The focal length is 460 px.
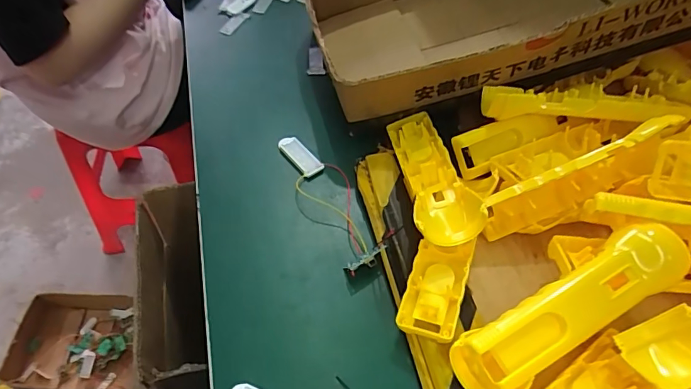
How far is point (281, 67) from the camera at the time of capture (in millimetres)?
586

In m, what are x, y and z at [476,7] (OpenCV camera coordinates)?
(0.147, -0.212, 0.546)

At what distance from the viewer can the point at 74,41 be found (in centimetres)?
69.2

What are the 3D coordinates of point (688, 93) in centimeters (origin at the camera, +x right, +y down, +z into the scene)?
(30.1, -8.8, 44.0)

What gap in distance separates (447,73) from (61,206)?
1.259 m

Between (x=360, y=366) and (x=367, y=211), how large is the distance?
14.3 cm

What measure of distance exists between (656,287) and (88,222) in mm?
1297

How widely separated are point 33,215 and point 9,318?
0.997 feet

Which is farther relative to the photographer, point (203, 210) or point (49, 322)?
point (49, 322)

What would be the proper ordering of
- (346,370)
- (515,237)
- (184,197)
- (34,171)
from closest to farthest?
(346,370) → (515,237) → (184,197) → (34,171)

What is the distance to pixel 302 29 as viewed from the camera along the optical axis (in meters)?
0.590

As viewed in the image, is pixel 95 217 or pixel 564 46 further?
pixel 95 217

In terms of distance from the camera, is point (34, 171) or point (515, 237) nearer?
point (515, 237)

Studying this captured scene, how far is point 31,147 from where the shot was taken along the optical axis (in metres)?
1.400

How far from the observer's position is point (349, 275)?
38.9 cm

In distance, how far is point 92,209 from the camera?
3.627 ft

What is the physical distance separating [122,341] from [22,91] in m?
0.628

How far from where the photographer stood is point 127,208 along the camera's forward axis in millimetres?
1062

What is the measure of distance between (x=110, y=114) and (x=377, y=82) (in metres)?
0.531

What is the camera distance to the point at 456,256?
37.7 centimetres

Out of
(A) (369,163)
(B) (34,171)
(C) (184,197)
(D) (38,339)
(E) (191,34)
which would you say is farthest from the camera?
(B) (34,171)

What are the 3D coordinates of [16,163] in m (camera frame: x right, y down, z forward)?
(-1.042, -0.100, 1.353)

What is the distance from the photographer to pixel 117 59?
72.9 cm
